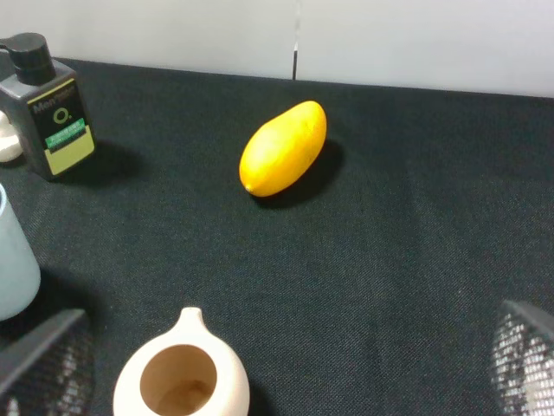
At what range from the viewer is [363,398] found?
38.8cm

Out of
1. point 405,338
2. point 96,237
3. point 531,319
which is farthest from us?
point 96,237

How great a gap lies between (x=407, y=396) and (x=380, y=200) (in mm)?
199

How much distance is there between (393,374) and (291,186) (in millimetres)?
212

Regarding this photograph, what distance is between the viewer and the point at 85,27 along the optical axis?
2.150 ft

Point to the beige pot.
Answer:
(181,382)

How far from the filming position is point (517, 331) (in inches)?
4.13

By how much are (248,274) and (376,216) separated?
5.59 inches

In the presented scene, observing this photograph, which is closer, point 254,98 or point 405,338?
point 405,338

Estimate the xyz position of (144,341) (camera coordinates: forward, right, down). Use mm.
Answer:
(411, -104, 103)

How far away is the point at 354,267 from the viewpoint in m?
0.47

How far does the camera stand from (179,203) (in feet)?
1.68

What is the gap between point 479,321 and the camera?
43.7cm

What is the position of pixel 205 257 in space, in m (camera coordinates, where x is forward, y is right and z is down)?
(0.469, -0.065, 0.043)

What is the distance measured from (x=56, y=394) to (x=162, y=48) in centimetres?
62.5

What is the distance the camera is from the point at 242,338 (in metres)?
0.42

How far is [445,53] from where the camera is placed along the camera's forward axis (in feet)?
2.09

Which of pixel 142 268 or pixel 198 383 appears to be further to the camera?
pixel 142 268
